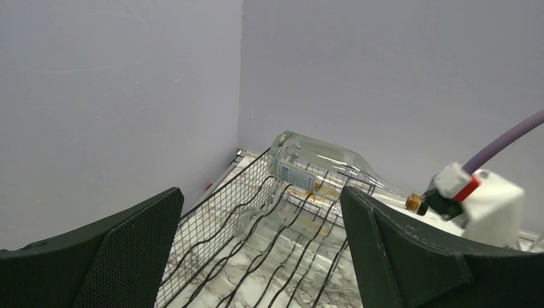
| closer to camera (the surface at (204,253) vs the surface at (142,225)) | The surface at (142,225). |
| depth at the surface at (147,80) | 40.2 cm. |
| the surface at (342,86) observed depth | 62.1 cm. |
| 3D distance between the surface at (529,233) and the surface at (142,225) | 83.3 cm. |
